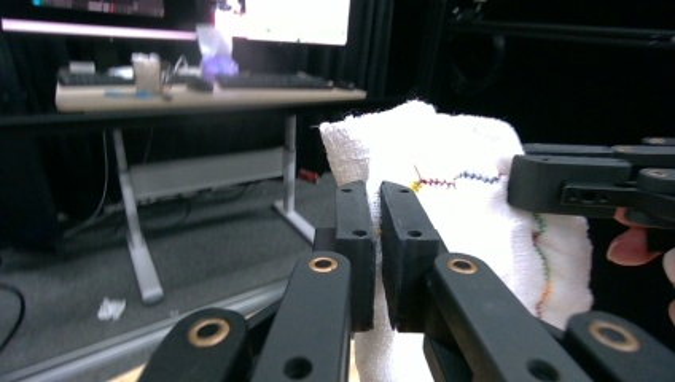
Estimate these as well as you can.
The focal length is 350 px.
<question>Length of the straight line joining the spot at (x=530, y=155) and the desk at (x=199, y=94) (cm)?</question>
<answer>Straight line: 117.6 cm.</answer>
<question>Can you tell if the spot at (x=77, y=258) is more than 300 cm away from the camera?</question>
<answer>no</answer>
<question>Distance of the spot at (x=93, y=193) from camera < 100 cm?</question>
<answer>no</answer>
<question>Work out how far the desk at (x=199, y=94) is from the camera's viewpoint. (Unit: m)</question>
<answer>1.148 m.</answer>
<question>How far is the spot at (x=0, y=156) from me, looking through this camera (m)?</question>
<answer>Maybe 1.146 m.</answer>
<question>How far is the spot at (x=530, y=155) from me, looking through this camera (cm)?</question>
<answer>15.2 cm or so.</answer>
